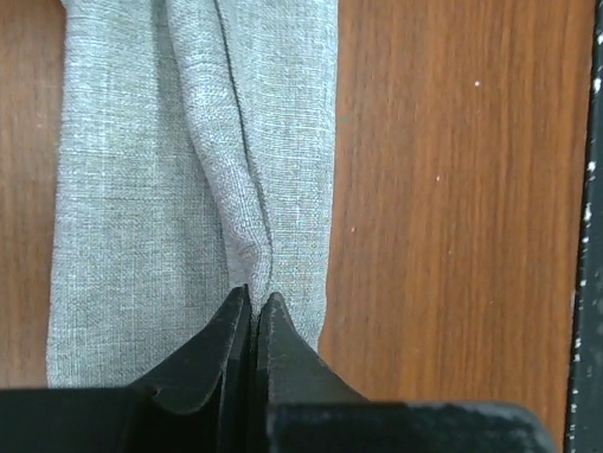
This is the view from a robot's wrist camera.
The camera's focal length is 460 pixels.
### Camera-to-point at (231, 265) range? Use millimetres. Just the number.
165

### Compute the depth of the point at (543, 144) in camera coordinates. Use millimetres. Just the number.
234

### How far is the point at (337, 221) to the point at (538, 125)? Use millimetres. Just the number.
118

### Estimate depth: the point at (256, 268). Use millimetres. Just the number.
155

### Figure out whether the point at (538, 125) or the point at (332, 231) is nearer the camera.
point at (332, 231)

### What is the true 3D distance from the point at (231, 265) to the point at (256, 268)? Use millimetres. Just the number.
14

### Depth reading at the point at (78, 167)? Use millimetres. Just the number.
151

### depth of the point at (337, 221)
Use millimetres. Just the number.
197

